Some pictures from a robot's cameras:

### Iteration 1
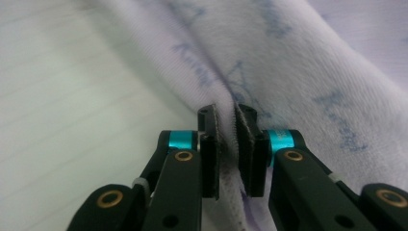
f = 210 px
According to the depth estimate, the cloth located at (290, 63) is 10.2 cm from the camera.
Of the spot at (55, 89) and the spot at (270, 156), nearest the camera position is the spot at (270, 156).
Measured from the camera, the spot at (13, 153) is 11.0 cm away.

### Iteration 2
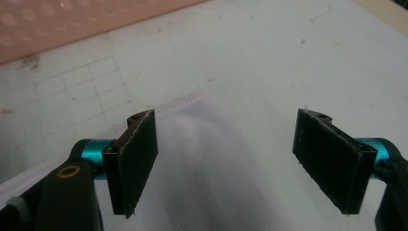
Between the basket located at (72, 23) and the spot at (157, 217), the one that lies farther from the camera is the basket located at (72, 23).
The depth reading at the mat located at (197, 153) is 15.1 cm.

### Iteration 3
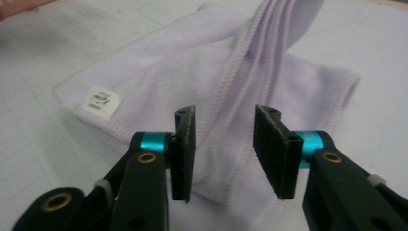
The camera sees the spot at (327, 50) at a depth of 22.8 cm.
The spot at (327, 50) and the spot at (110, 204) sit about 25.3 cm from each other.

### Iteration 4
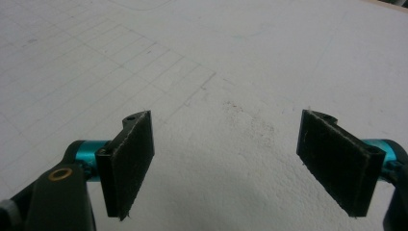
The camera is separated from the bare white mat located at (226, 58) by 21.1 cm.
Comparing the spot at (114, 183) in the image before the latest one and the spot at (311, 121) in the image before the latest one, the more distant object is the spot at (311, 121) in the image before the latest one.
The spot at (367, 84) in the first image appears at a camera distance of 9.5 cm.
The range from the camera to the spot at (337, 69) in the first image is 9.6 cm.
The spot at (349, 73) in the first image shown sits 9.6 cm from the camera.
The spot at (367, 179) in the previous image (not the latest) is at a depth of 6.0 cm.
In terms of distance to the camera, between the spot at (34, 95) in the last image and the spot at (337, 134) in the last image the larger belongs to the spot at (34, 95) in the last image.
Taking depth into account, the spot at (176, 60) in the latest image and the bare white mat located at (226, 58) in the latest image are 5.0 cm apart.
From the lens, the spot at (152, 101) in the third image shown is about 18.0 cm away.
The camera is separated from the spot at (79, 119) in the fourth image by 16.2 cm.
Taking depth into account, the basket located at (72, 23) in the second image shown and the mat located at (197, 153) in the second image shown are 16.7 cm apart.
